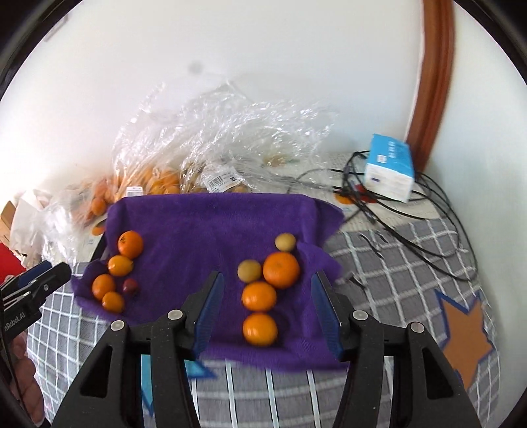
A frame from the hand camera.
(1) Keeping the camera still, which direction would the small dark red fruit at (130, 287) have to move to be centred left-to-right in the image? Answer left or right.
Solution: right
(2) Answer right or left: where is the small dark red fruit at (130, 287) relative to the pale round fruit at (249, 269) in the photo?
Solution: left
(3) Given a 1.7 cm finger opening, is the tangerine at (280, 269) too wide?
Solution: yes
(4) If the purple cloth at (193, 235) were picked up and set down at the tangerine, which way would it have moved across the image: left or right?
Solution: right
